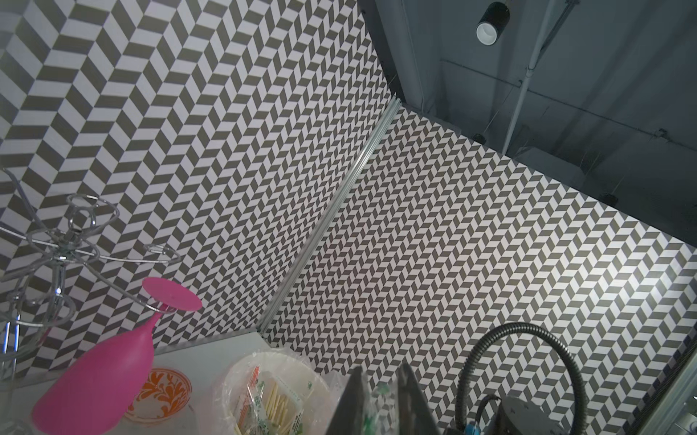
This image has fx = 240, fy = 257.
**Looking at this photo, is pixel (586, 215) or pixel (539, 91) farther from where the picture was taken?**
Probably pixel (539, 91).

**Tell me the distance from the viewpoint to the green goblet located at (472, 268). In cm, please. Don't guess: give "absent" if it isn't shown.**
absent

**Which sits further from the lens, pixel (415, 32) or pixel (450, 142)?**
I'd go with pixel (415, 32).

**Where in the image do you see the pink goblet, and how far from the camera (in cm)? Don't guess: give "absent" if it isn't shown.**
(98, 379), 30.0 centimeters

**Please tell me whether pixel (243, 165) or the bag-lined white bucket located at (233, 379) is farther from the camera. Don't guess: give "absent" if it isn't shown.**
Pixel (243, 165) is further away.

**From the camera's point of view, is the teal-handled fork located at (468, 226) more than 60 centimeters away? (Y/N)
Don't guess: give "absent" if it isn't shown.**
absent

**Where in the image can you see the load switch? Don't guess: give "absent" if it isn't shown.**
absent

